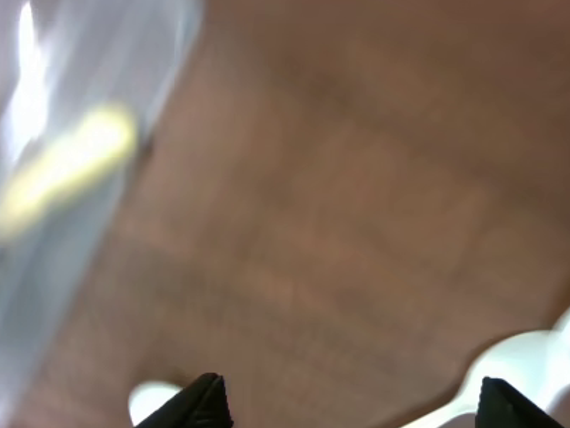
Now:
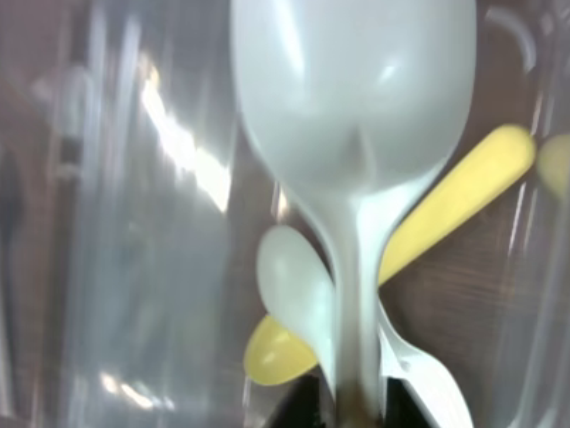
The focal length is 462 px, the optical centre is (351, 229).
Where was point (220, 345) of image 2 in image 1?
out of view
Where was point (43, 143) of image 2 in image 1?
out of view
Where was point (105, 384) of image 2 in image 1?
out of view
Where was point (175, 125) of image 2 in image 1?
out of view
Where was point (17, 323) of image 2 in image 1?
out of view
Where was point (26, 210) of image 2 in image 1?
out of view
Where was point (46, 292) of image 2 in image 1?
out of view
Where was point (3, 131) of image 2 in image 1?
out of view
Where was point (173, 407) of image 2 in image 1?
out of view
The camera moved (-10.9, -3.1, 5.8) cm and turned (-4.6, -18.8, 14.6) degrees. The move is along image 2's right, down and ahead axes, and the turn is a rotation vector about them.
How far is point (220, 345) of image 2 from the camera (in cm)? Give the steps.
Match in image 1: out of view, so can't triangulate
Depth ~ 23.7 cm
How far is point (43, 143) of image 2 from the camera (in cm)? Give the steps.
Match in image 1: out of view, so can't triangulate
Depth ~ 25.9 cm
